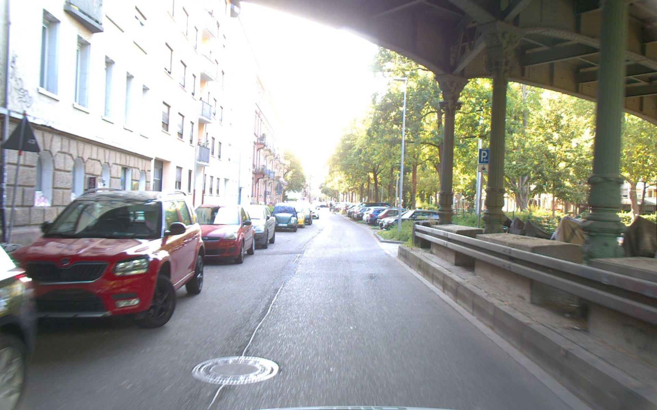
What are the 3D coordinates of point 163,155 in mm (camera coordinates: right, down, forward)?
(-8128, -2079, 26345)

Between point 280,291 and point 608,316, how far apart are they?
594 cm

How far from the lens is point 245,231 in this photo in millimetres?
14824

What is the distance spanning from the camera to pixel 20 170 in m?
12.0

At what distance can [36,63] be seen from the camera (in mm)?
14542

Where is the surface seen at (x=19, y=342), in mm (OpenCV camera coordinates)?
(-2200, 938, 3867)

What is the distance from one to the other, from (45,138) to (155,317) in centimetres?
970

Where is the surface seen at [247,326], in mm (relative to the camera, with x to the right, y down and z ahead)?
(-1085, 1501, 6967)

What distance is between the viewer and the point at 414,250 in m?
14.8

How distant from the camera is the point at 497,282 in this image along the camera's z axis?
849cm

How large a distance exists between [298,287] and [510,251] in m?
4.25

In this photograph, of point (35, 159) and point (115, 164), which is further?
point (115, 164)

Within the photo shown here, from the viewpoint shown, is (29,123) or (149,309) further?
(29,123)

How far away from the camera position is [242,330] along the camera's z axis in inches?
264

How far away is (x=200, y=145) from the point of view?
3507 cm

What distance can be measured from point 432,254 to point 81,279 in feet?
30.5

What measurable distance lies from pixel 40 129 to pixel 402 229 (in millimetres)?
16372

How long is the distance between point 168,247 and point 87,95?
11963 millimetres

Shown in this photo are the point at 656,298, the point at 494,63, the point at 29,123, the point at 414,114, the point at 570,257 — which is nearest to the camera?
the point at 656,298

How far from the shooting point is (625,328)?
4.84 meters

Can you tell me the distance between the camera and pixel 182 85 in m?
30.3

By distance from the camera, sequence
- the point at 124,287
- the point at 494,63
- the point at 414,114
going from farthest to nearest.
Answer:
the point at 414,114 → the point at 494,63 → the point at 124,287

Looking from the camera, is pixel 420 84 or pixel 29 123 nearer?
pixel 29 123
